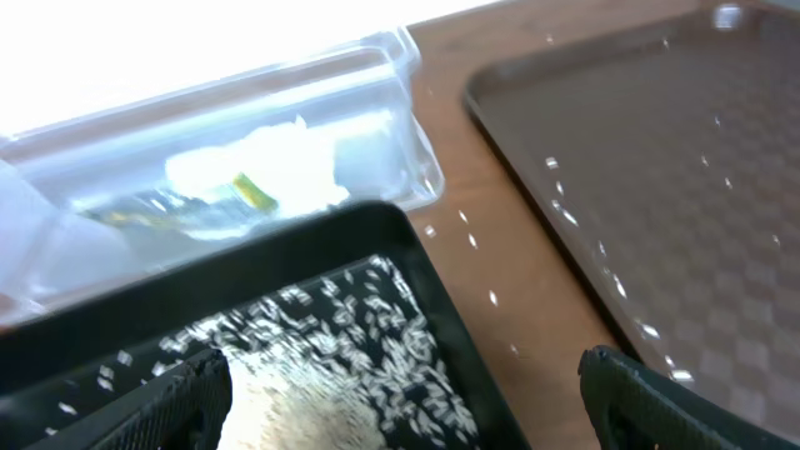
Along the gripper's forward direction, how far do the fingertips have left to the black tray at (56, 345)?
10.0cm
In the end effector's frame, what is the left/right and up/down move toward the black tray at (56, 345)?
left 19.2cm, down 8.6cm
